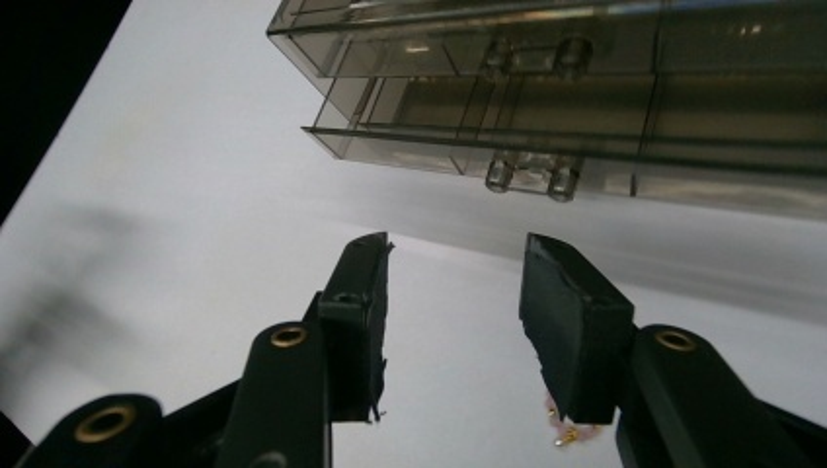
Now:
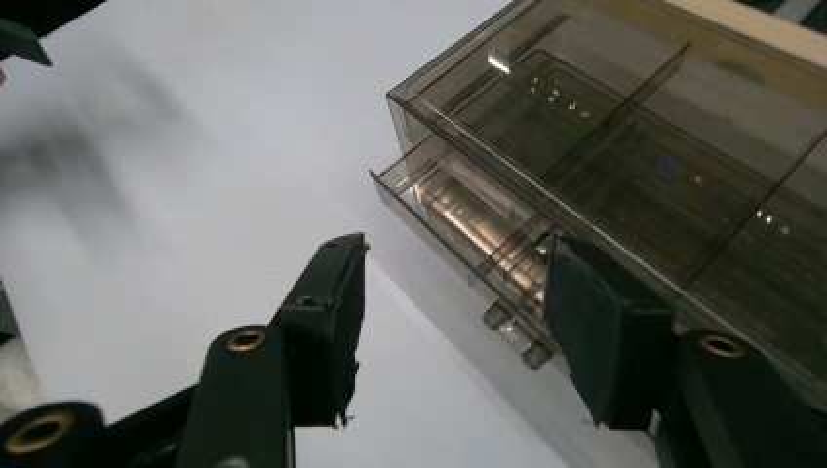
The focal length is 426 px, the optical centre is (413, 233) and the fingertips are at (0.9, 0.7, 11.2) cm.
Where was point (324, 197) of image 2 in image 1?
[294, 203]
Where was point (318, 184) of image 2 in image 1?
[282, 197]
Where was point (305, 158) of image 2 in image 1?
[259, 184]
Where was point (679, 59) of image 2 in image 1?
out of view
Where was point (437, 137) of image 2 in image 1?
[359, 43]
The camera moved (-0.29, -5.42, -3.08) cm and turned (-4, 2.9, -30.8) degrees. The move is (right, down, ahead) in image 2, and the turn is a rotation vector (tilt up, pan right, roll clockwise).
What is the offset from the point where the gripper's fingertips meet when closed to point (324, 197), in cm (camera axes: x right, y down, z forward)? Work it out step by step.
Match in image 1: (294, 203)
Lens distortion: small
Corrected for the turn = (294, 203) rotated by (4, -2.9, 30.8) degrees = (311, 109)
Disparity in y = 109 - 197 = -88 px
Pixels from centre = 109 - 233 = -124 px
Depth = (focal length * move down - pixels from centre * move ahead) / disparity = (426 * (-5.42) - (-124) * (-3.08)) / (-88) = (-2308.92 - 381.92) / (-88) = -2690.84 / (-88) = 30.6 cm
Right of the camera = (x - centre x) * depth / focal length = (324 - 413) * 30.6 / 426 = -6.4 cm
Down from the camera = (y - centre y) * depth / focal length = (197 - 233) * 30.6 / 426 = -2.6 cm
From the fingertips = (right, down, depth) - fingertips = (-6.4, -2.6, 30.6) - (0.9, 0.7, 11.2) = (-7.3, -3.3, 19.4) cm
Is that point where the fingertips would close? no
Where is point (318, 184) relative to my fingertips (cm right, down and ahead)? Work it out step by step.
Match in image 1: (282, 197)
Lens distortion: small
Corrected for the turn = (282, 197) rotated by (4, -2.9, 30.8) degrees = (303, 98)
Disparity in y = 98 - 184 = -86 px
Pixels from centre = 98 - 233 = -135 px
Depth = (focal length * move down - pixels from centre * move ahead) / disparity = (426 * (-5.42) - (-135) * (-3.08)) / (-86) = (-2308.92 - 415.8) / (-86) = -2724.72 / (-86) = 31.7 cm
Right of the camera = (x - centre x) * depth / focal length = (318 - 413) * 31.7 / 426 = -7.1 cm
Down from the camera = (y - centre y) * depth / focal length = (184 - 233) * 31.7 / 426 = -3.6 cm
From the fingertips = (right, down, depth) - fingertips = (-7.1, -3.6, 31.7) - (0.9, 0.7, 11.2) = (-8.0, -4.3, 20.5) cm
Is that point where the fingertips would close? no
